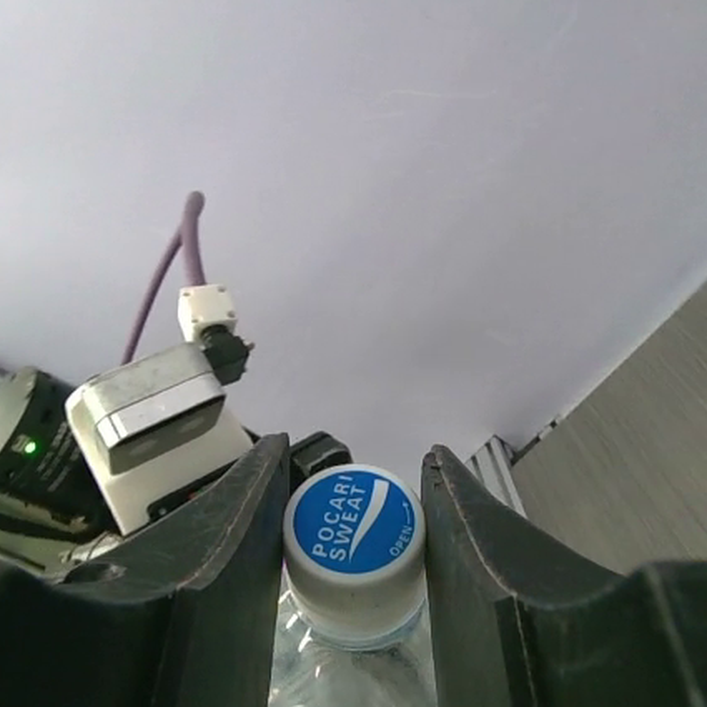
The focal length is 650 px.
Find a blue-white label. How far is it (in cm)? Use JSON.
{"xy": [355, 518], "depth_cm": 12.8}
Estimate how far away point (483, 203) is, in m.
0.750
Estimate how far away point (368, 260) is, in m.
0.779
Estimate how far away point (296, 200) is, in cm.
73.8
